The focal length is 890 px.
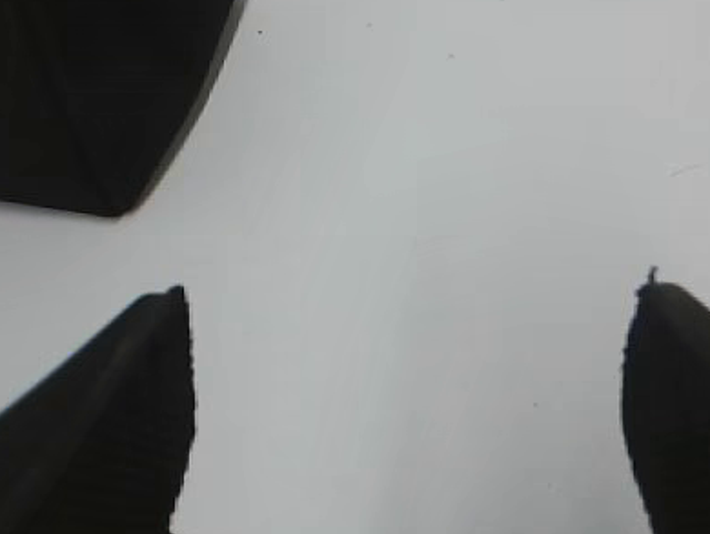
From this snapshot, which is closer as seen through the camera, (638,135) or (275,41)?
(638,135)

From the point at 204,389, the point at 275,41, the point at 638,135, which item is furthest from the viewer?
the point at 275,41

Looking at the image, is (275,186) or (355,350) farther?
(275,186)

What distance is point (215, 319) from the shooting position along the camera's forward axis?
36.9cm

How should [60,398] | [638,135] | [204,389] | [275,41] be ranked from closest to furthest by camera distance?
[60,398] < [204,389] < [638,135] < [275,41]

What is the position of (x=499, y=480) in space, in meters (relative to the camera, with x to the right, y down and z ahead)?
(0.052, 0.075, 0.325)

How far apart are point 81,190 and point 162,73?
0.060 metres

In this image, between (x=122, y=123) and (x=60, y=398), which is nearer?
(x=60, y=398)

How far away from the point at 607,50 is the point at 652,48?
0.072ft

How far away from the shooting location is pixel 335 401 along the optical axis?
34.6 cm

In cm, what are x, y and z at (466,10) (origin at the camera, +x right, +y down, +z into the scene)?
(5.7, -13.1, 44.3)

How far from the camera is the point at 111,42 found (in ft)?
1.157

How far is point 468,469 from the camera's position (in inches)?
12.92

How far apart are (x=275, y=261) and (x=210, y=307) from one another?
3.2 cm

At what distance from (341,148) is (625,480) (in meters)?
0.185

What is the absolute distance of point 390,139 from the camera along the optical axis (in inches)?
15.98

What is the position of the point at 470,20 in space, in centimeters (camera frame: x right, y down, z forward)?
(5.8, -12.4, 43.9)

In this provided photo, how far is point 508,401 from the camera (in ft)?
1.110

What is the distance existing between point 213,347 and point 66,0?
14.1 centimetres

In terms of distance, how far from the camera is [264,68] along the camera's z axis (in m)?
0.435

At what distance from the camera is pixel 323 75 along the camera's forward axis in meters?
0.429

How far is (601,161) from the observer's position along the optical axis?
0.388 m

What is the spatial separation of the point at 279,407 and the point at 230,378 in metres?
0.023
